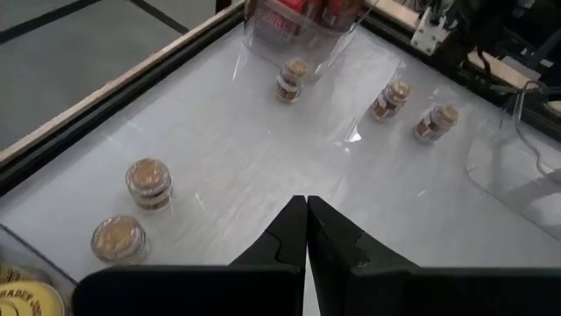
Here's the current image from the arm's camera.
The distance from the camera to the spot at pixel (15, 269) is 21.2 centimetres.
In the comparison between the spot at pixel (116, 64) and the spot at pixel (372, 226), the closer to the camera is the spot at pixel (372, 226).
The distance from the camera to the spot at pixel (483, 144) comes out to 50.0 centimetres.
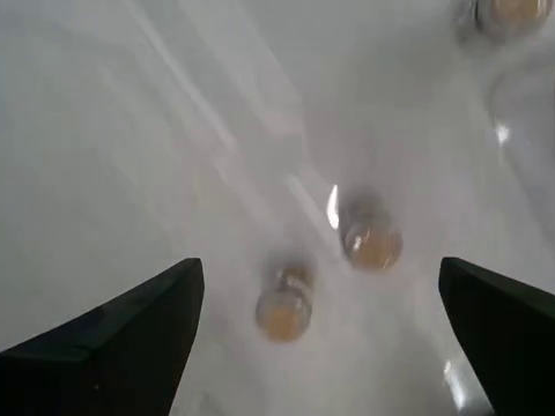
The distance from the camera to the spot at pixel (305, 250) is 30.8 centimetres.
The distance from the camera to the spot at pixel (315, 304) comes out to 31.7 centimetres.
